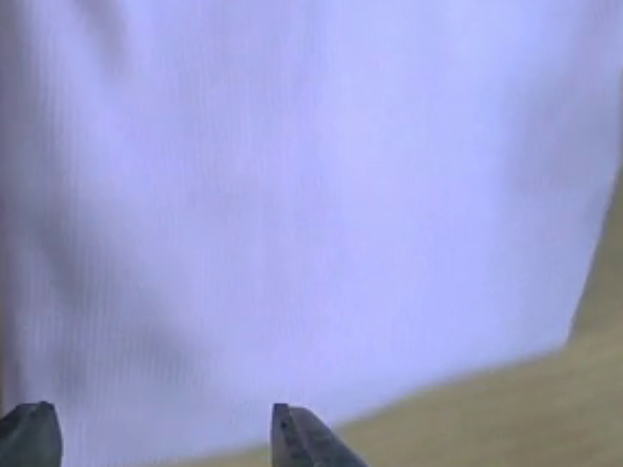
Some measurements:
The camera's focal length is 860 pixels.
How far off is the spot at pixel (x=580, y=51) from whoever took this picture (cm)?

26.4

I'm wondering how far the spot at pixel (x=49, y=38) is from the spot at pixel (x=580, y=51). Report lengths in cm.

15.9

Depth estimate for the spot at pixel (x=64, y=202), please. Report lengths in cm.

17.6

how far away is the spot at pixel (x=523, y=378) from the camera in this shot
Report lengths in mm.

317

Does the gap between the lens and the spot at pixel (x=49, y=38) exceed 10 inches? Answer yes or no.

no

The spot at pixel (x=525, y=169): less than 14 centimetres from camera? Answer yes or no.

no

